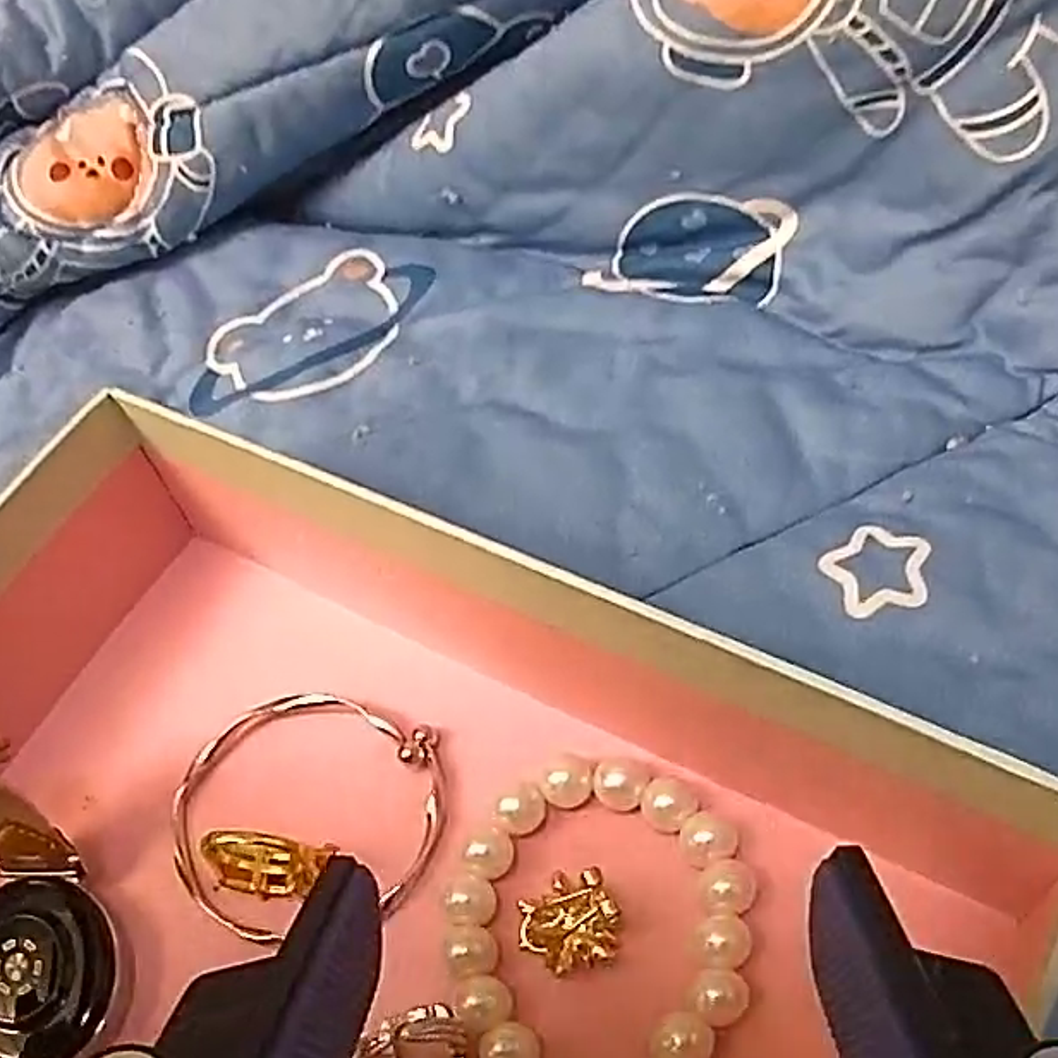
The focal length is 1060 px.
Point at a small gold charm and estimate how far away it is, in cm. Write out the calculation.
Position in the image: (567, 928)
Opposite edges: (519, 937), (618, 907)
Size in pixels = √((618 − 519)² + (937 − 907)²) = 103 px
Actual size ≈ 1.7 cm
Depth = focal length × actual size / size in pixels = 1060 × 1.7 / 103 = 17.5 cm
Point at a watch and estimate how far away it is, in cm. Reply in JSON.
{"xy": [33, 950], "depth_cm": 16.8}
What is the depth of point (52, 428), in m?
0.25
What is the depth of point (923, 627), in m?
0.19
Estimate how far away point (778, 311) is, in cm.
24.9
